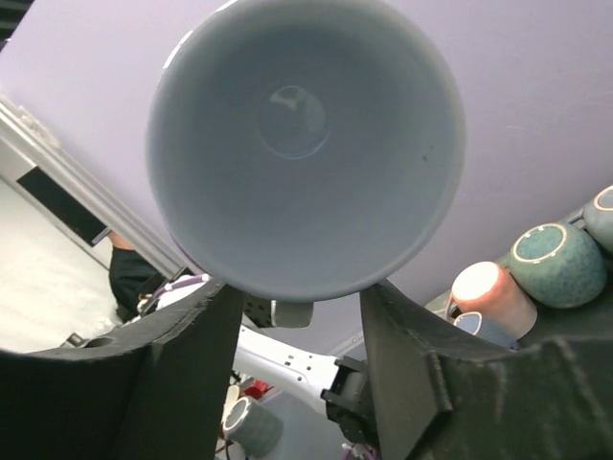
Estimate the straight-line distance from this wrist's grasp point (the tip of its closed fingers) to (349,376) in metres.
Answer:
0.386

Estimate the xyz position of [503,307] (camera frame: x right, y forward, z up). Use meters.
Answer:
(0.257, 0.506, -0.107)

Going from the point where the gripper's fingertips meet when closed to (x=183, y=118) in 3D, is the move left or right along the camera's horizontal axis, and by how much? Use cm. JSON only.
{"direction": "left", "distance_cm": 2.9}

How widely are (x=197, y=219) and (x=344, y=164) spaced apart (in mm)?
46

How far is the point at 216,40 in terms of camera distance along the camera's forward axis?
0.091 m

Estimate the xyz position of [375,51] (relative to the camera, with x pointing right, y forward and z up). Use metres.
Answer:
(0.016, 0.098, 0.046)

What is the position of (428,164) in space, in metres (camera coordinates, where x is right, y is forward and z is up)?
(0.032, 0.105, 0.018)

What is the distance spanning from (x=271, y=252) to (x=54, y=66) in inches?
30.48

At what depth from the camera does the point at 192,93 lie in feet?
0.316

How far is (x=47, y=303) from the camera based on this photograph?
249.9 centimetres

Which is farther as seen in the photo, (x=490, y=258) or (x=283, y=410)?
(x=283, y=410)

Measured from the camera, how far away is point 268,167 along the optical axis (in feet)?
0.375

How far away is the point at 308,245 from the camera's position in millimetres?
111

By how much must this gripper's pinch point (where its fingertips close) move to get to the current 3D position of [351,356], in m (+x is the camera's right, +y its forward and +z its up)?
(0.083, 0.632, -0.247)

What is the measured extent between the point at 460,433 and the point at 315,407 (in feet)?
1.598

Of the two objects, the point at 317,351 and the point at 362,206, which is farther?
the point at 317,351

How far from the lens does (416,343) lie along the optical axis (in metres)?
0.075

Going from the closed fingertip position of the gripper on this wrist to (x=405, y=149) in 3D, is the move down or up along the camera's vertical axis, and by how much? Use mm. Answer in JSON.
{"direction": "up", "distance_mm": 41}

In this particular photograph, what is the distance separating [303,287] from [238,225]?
1.02 inches

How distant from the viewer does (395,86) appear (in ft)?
0.336

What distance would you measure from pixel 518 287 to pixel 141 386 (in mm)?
559

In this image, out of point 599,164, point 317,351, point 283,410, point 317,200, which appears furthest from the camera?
point 317,351

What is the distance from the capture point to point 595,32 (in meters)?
0.554

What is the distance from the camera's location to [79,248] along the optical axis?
9.189ft

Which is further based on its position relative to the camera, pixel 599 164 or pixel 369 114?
pixel 599 164

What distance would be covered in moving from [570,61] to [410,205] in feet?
2.106

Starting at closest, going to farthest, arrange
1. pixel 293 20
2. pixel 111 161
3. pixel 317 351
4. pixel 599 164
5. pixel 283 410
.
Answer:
1. pixel 293 20
2. pixel 599 164
3. pixel 111 161
4. pixel 283 410
5. pixel 317 351
